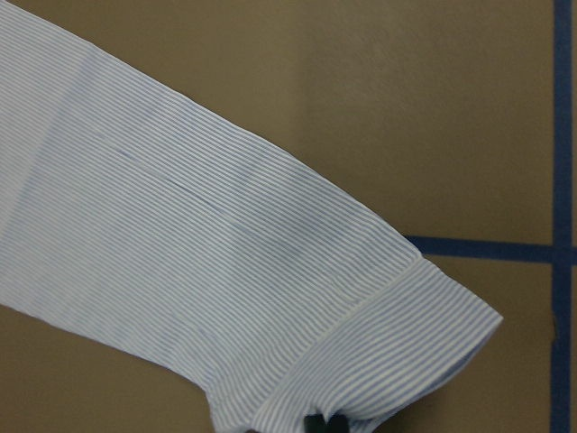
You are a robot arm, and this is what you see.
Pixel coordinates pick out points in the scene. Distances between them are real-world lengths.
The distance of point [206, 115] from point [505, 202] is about 18.3 cm.
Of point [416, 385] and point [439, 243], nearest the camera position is point [416, 385].
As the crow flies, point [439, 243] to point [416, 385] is 10.0 cm.
